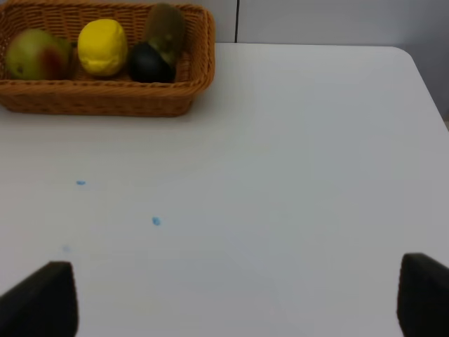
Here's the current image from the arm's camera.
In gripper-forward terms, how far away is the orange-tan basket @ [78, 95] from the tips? Around 15.2 in to go.
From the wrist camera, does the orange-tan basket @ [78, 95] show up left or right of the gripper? Left.
